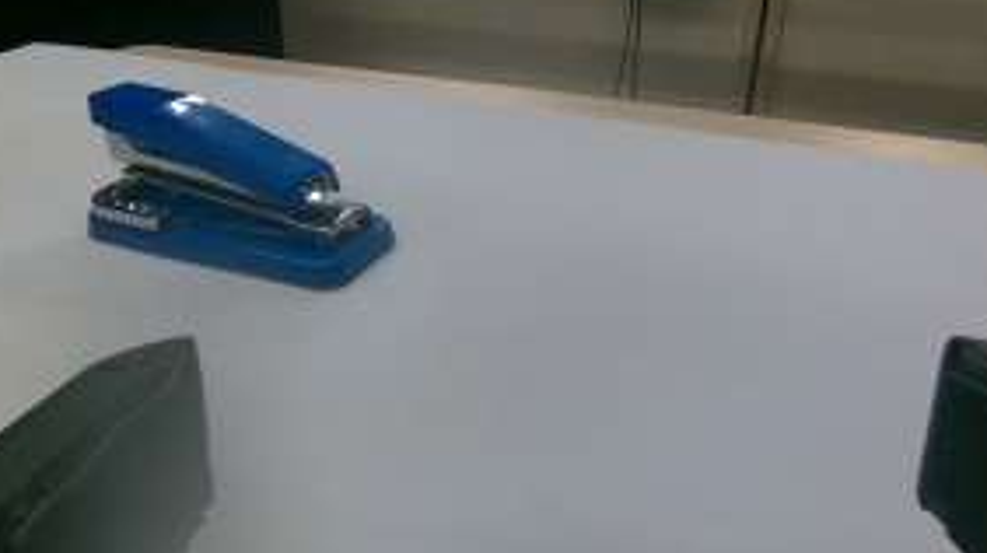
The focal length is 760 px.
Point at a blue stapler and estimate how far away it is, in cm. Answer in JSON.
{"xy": [222, 201], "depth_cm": 30.4}
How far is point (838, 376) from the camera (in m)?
0.236
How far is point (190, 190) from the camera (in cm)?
31.0
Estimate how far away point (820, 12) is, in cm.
134.5
